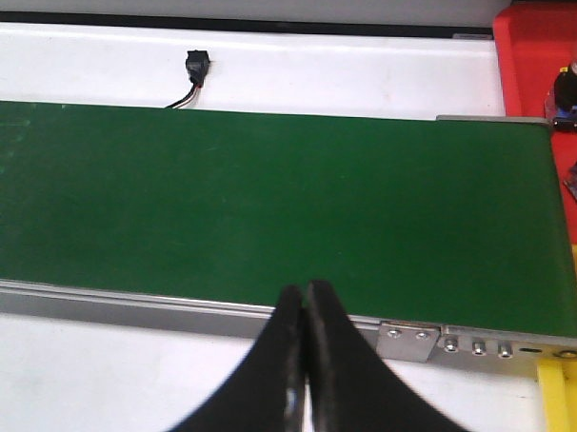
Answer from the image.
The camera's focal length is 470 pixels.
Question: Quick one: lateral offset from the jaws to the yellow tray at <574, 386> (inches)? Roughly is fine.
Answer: For the fingers to line up with the yellow tray at <574, 386>, the hand should shift 7 in to the right.

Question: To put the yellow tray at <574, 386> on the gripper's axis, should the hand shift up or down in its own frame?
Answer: To aim directly at the yellow tray at <574, 386>, the end effector must shift, in its own frame, down.

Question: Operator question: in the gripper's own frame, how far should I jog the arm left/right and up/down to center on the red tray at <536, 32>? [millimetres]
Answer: The in-plane displacement from the gripper axis to the red tray at <536, 32> amounts to 221 mm to the right and 55 mm up.

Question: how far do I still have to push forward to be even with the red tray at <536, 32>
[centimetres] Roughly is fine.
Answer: The along-axis distance from the fingertips to the red tray at <536, 32> works out to 39 cm.

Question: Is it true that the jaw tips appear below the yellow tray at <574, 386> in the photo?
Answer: No.

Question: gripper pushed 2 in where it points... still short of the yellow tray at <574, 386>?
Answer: Yes

